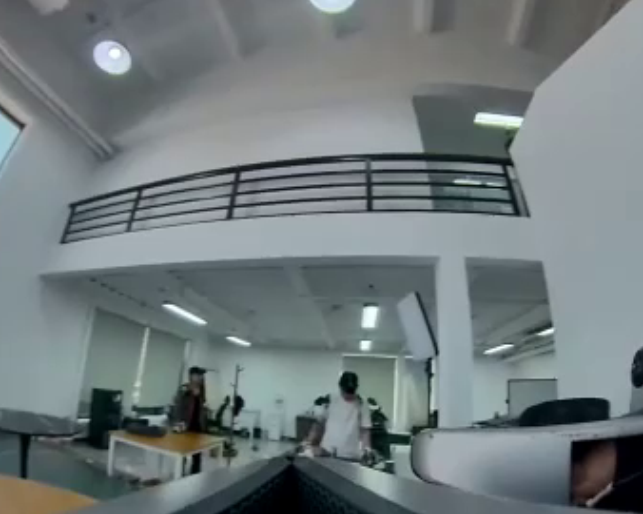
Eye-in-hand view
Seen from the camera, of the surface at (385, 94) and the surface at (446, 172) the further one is the surface at (385, 94).
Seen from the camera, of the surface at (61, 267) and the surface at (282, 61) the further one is the surface at (282, 61).
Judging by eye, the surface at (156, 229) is 2.88 meters from the camera.
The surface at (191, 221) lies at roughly 3.14 meters from the camera.
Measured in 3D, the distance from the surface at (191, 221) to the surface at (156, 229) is 0.40 meters.
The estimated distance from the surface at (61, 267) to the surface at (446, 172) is 4.70 meters.
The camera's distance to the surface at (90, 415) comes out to 3.20 meters.
